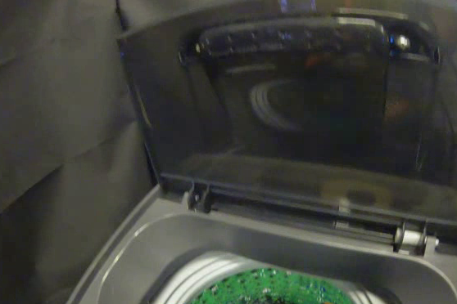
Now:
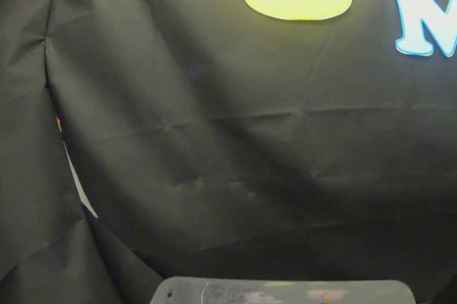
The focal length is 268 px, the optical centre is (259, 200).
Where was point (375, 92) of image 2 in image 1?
[436, 30]
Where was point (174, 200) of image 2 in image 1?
hidden
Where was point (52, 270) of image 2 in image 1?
[95, 170]
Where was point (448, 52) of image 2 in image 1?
out of view
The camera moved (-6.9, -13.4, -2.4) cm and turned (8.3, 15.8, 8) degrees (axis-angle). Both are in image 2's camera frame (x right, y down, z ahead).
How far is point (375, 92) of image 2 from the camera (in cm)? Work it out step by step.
In image 1: (436, 30)
Lens distortion: too large to triangulate
Estimated depth ≈ 59.7 cm
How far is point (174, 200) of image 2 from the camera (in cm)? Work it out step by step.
In image 1: hidden, so can't triangulate
Estimated depth ≈ 66.1 cm
